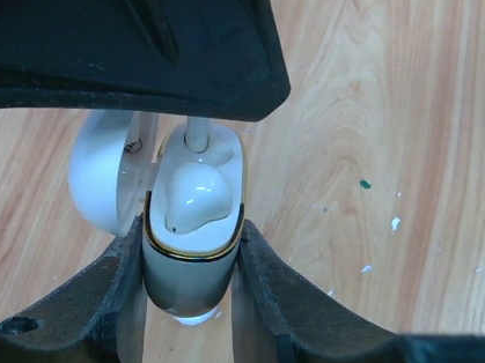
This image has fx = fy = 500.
[request] Camera-to-white earbud at [197, 186] range? Roughly is fine.
[reply] Approx. 11 cm.
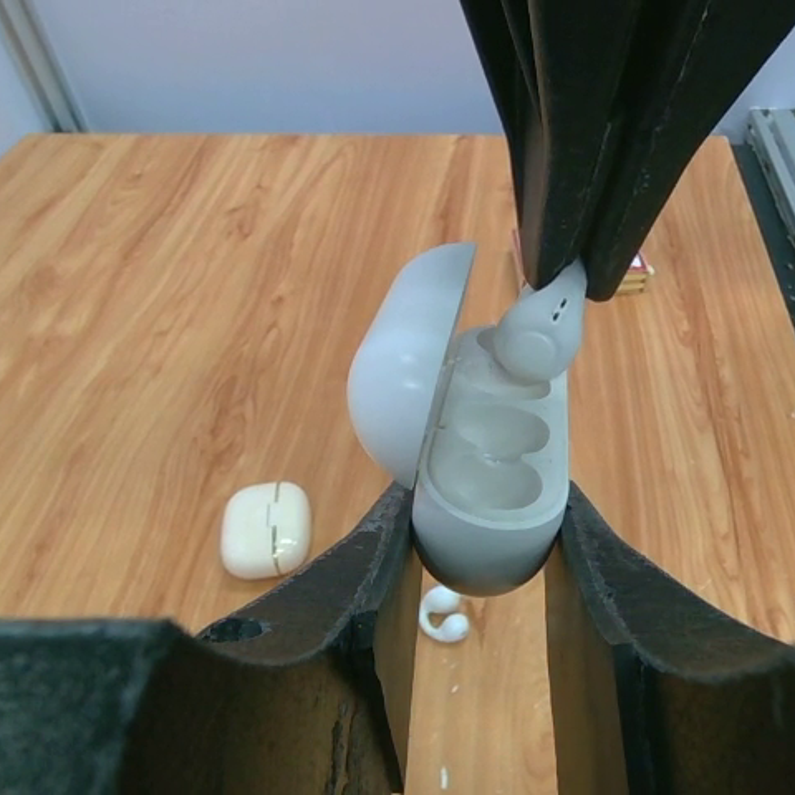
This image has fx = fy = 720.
[request] Camera-to-lid range? Roughly is fine.
[reply] Approx. 11 cm.
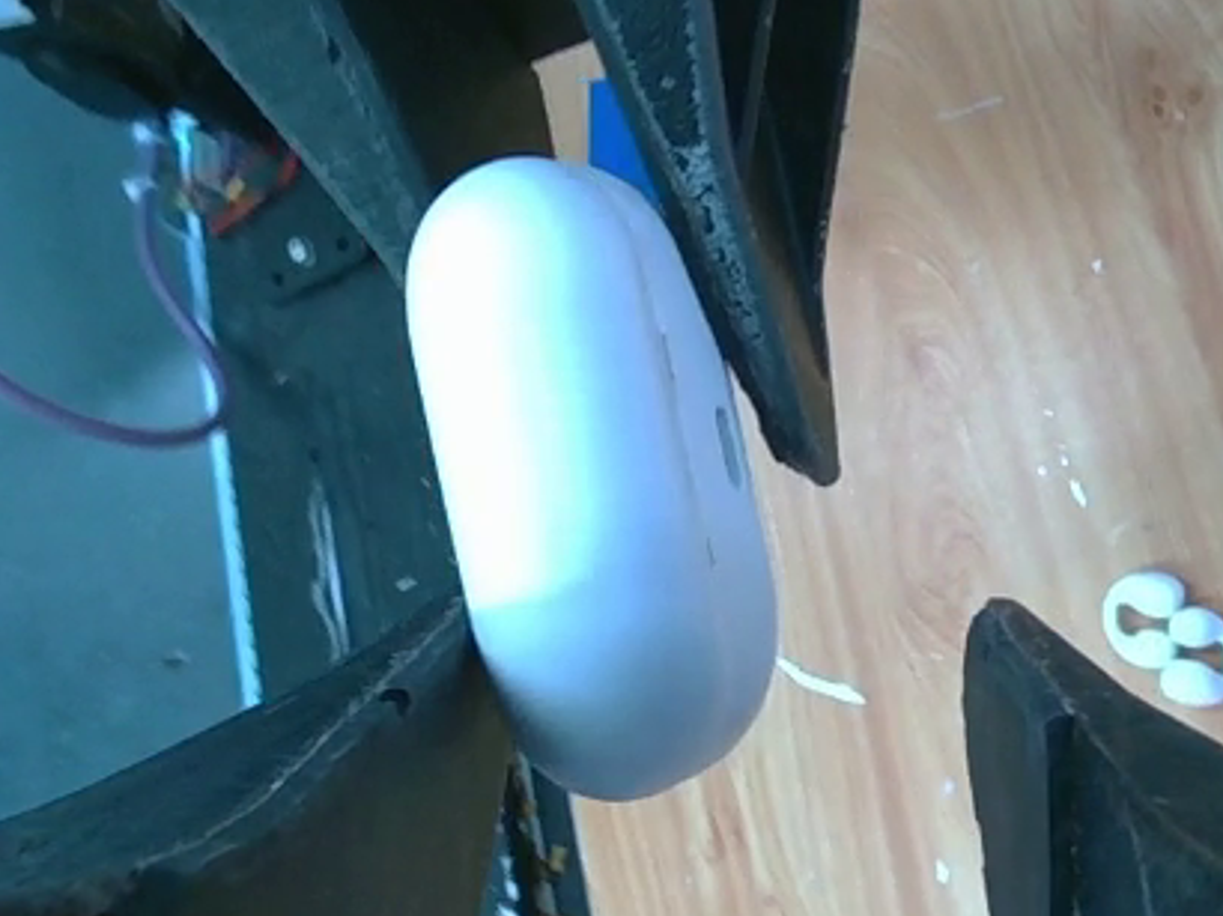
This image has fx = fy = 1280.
[request] Camera-to-white charging case at [568, 362] range? Roughly is fine.
[reply] Approx. 13 cm.
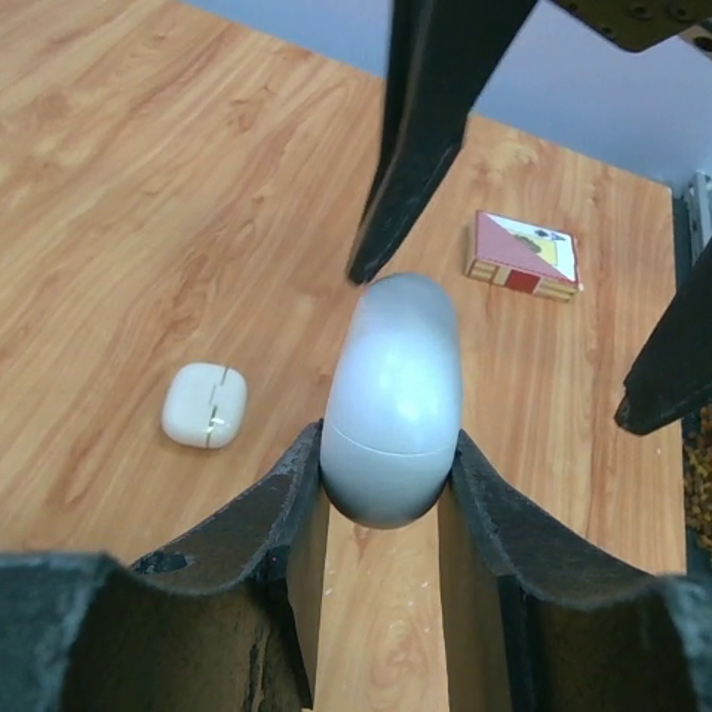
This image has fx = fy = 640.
[request] Camera-to-small box at [522, 255] range? Roughly is fine.
[reply] Approx. 53 cm.
